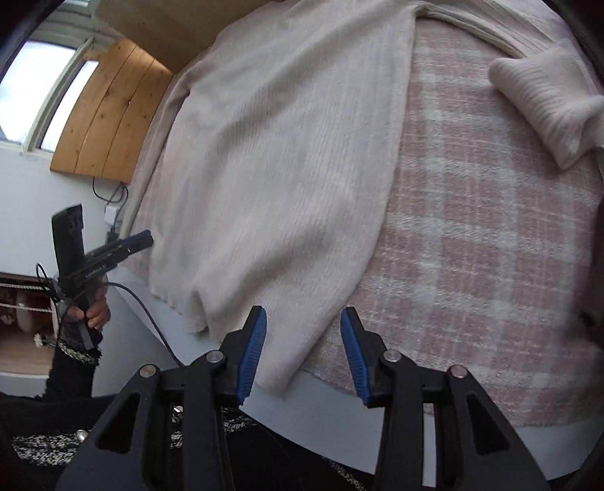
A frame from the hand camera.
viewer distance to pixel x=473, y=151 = 141 millimetres
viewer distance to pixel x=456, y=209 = 149 millimetres
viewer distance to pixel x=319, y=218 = 184 millimetres
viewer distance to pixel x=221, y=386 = 68 millimetres
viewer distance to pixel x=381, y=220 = 182 millimetres
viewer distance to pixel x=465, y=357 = 132 millimetres
